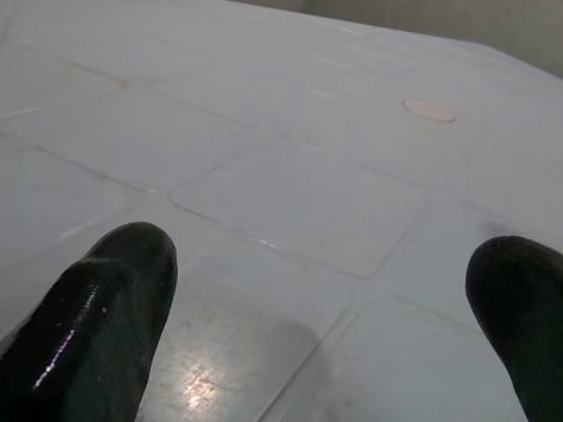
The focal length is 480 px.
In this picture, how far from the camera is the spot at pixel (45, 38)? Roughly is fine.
Approximately 37 cm
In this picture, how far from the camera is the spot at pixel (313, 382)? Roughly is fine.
Approximately 15 cm
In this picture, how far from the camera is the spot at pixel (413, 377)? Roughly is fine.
Approximately 16 cm
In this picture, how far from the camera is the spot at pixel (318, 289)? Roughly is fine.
Approximately 18 cm
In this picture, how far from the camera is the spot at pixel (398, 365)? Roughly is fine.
Approximately 16 cm
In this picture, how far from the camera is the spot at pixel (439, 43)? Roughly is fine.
Approximately 77 cm
